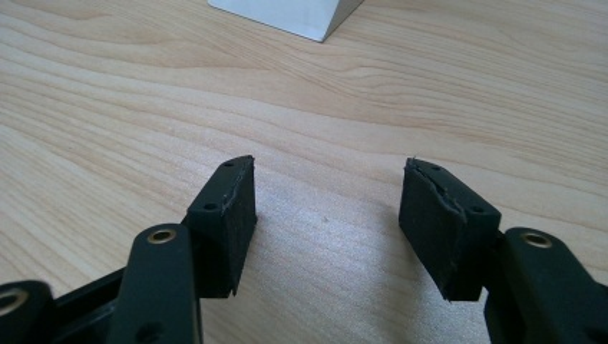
**Question:** the depth at the point at (x=373, y=162), in centimetres? Digits only.
**Answer:** 12.2

**Question:** What distance separates the point at (x=555, y=134) from the point at (x=476, y=198), in centimetres? Digits only.
**Answer:** 9.7

**Question:** What depth does the camera see the point at (x=214, y=50) at, in centimetres? Digits only.
**Answer:** 16.1

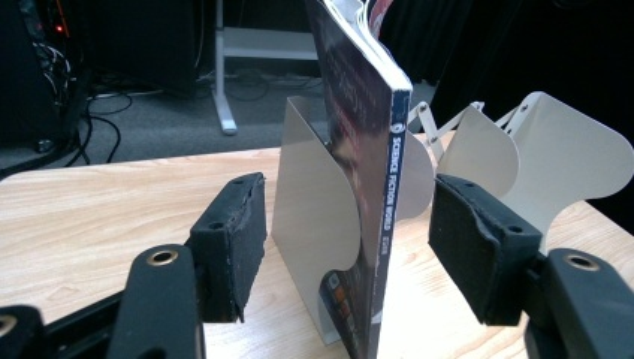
**Question:** the depth at the point at (x=238, y=307), in centimetres? Digits only.
**Answer:** 7.5

**Question:** What distance separates the point at (x=238, y=307) from the point at (x=491, y=30), in centimetres? Digits only.
**Answer:** 150.3

**Question:** What depth does the camera see the point at (x=81, y=65) at, in centimetres? Digits only.
**Answer:** 159.2

